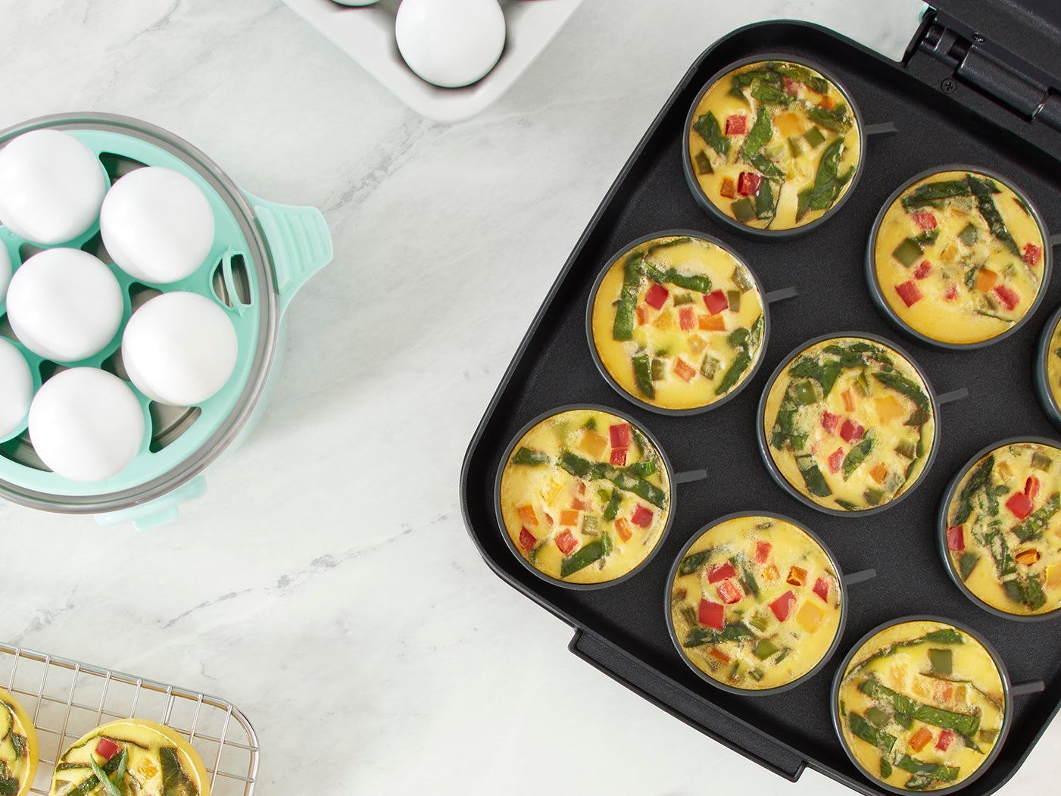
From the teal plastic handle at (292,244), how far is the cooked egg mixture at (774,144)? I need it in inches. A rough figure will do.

About 7 in apart.

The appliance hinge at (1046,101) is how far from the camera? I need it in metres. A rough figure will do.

0.37 m from the camera.

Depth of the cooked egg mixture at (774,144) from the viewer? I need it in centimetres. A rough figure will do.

It's about 39 cm away.

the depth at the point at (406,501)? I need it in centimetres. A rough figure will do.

It's 44 cm away.

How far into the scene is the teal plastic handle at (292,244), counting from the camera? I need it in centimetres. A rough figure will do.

Depth: 39 cm.

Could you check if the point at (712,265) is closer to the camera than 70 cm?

yes

